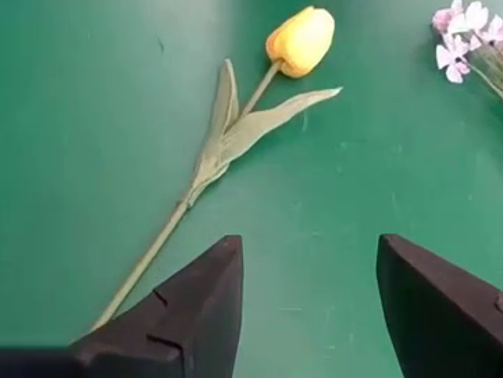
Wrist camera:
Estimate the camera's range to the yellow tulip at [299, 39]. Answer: approx. 27.0 cm
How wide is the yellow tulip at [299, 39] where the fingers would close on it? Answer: approx. 3.1 cm
